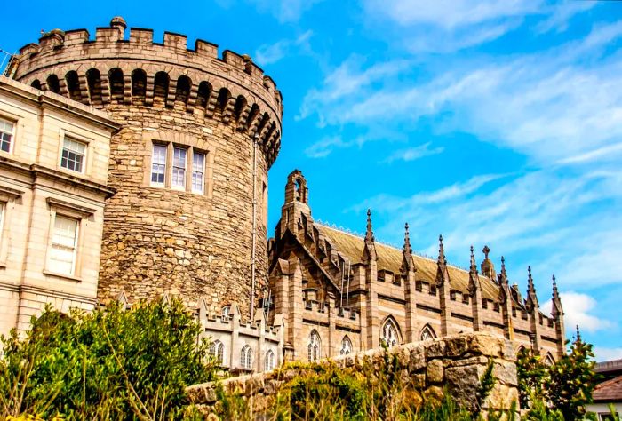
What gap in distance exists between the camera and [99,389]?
11.3 meters

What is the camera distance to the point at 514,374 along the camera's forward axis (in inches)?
339

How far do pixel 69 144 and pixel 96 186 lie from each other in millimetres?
1784

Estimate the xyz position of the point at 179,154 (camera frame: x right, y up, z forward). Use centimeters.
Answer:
(-521, 224, 2823)

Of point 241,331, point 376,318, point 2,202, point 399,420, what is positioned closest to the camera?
point 399,420

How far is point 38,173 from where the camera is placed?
71.4 feet

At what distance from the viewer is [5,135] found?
22078mm

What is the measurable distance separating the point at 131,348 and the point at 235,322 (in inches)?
461

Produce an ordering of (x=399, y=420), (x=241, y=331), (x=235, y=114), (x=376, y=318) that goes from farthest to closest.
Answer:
1. (x=376, y=318)
2. (x=235, y=114)
3. (x=241, y=331)
4. (x=399, y=420)

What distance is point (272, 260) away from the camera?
41.2m

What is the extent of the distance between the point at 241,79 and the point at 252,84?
2.21ft

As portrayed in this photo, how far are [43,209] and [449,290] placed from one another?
88.6 ft

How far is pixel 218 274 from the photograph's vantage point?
27.4 metres

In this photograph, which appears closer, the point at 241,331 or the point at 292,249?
the point at 241,331

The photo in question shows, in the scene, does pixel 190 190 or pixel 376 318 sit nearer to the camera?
pixel 190 190

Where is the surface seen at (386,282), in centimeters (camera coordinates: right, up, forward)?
(409, -390, 3825)

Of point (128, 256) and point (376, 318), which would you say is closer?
point (128, 256)

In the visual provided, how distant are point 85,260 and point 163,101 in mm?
8376

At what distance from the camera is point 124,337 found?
13.8m

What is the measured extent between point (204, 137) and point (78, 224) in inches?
294

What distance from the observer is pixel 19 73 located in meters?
29.6

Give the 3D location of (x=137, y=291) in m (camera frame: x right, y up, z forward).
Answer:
(-6.25, -2.93, 25.53)

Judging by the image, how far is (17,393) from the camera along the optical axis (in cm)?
1018
